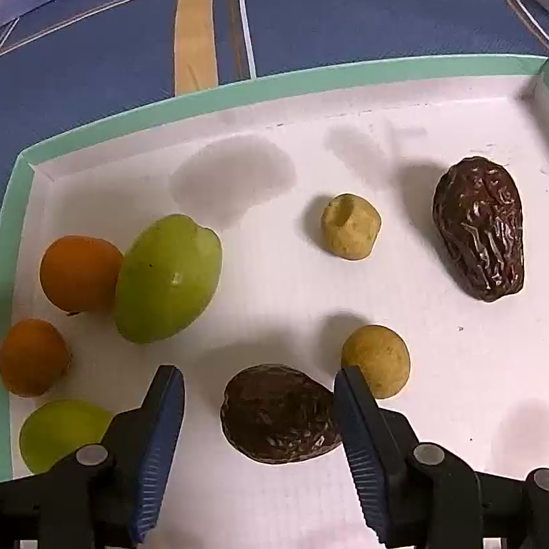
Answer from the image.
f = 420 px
Prompt: How wide is the green fruit at pixel 169,276, so I know how far to open the claw? In centimeters, please. No need to be exact.
Response: 4 cm

Prompt: Check which of the green fruit at pixel 169,276 and the wrinkled dark avocado at pixel 274,414 is farther from the camera.
Response: The green fruit

Prompt: longest dimension the green fruit at pixel 169,276
In centimeters, please. No need to be exact.
Response: 5 cm

Prompt: What's the as-the-crow-flies distance from the wrinkled dark avocado at pixel 274,414 to the green fruit at pixel 169,276? In centimeters, please. No need to be exact.
Response: 6 cm

